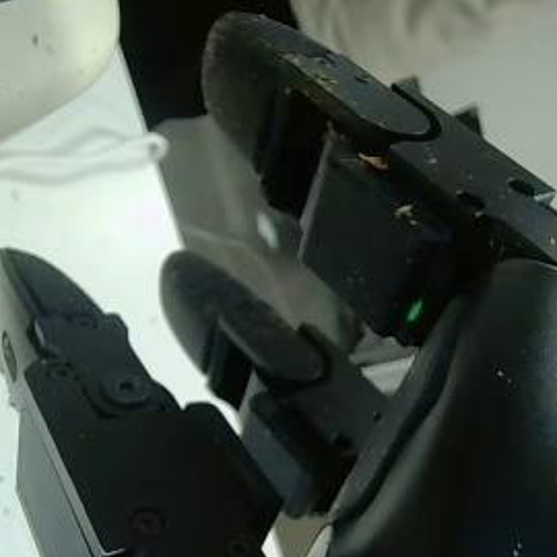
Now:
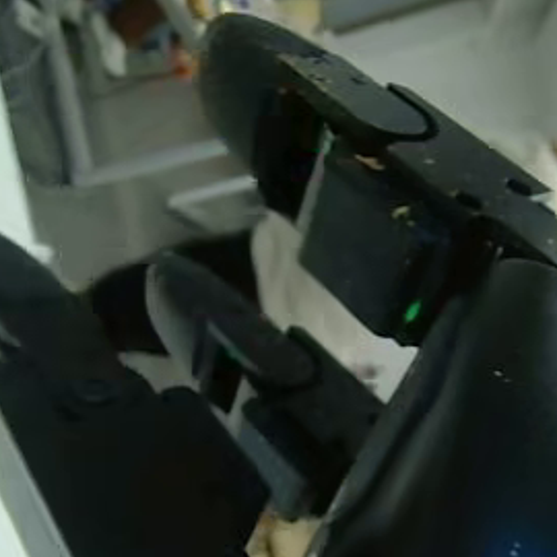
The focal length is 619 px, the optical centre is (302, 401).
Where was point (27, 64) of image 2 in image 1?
out of view
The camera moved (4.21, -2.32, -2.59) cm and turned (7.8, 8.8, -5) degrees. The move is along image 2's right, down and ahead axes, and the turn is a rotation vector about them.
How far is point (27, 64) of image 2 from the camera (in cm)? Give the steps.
Match in image 1: out of view, so can't triangulate
Depth by eye ≈ 205.3 cm
